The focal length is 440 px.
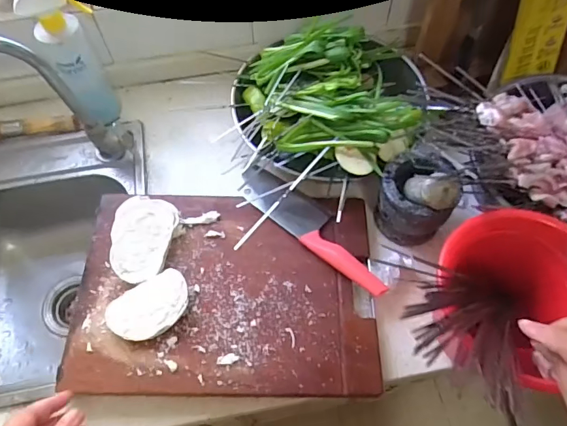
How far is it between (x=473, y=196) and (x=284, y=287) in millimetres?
334

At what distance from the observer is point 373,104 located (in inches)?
24.90

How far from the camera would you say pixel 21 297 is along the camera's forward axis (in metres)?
0.804

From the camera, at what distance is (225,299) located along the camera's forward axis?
592 mm

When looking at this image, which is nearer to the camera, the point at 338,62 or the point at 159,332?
the point at 159,332

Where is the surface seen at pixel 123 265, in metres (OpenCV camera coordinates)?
(-0.212, 0.070, 0.586)

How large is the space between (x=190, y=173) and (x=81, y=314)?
27.6 cm

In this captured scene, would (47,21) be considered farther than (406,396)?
No

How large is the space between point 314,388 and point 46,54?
0.607 meters

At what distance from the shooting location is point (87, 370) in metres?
0.537

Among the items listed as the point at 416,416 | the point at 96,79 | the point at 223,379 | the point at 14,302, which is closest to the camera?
the point at 223,379

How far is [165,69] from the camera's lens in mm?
838

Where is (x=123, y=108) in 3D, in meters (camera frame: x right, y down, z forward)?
(-0.288, -0.189, 0.798)

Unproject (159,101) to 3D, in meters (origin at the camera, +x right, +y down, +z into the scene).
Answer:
(-0.228, -0.204, 0.808)

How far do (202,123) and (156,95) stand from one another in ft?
0.387

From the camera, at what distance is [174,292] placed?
56.8 centimetres

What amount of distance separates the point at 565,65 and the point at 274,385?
687mm

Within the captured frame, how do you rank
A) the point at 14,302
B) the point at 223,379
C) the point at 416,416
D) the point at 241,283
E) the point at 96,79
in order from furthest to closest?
the point at 416,416
the point at 14,302
the point at 96,79
the point at 241,283
the point at 223,379

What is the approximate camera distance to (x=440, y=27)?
0.741 meters

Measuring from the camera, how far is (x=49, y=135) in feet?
2.600

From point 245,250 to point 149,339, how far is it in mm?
171

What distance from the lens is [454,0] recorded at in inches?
27.37
